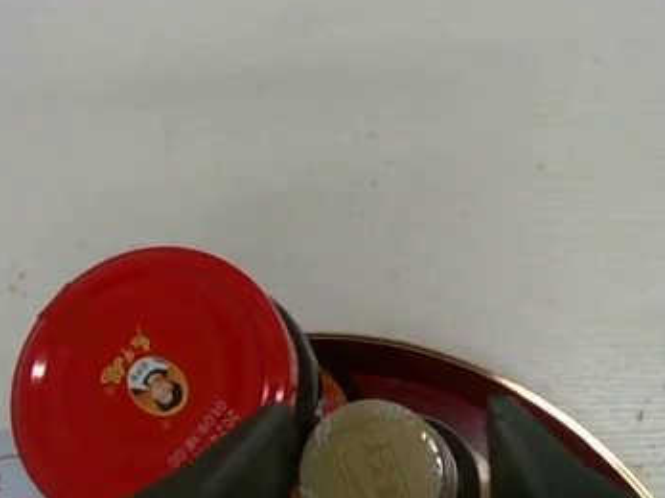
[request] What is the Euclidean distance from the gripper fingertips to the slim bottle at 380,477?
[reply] 13 mm
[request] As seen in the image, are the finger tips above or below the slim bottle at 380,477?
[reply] above
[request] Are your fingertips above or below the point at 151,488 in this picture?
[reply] above
